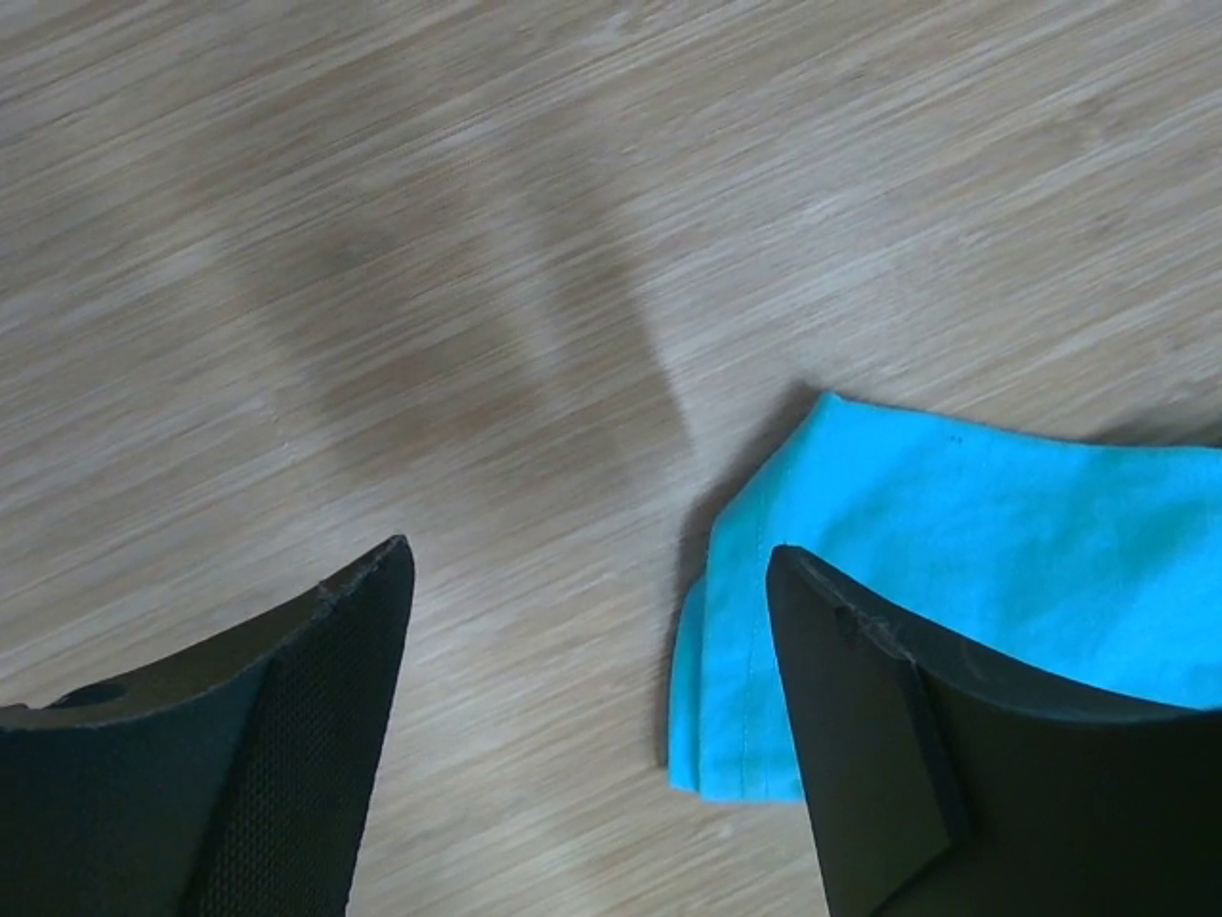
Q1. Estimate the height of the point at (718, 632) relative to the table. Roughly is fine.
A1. Its height is 15 mm.

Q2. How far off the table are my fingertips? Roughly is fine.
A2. I'd estimate 38 mm.

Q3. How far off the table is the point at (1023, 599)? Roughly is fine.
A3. It's 24 mm up.

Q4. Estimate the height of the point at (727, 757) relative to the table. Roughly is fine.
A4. Its height is 18 mm.

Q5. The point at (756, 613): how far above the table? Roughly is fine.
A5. Its height is 17 mm.

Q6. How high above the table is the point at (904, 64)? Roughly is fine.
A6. It's 0 mm up.

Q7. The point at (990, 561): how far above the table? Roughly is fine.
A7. It's 18 mm up.

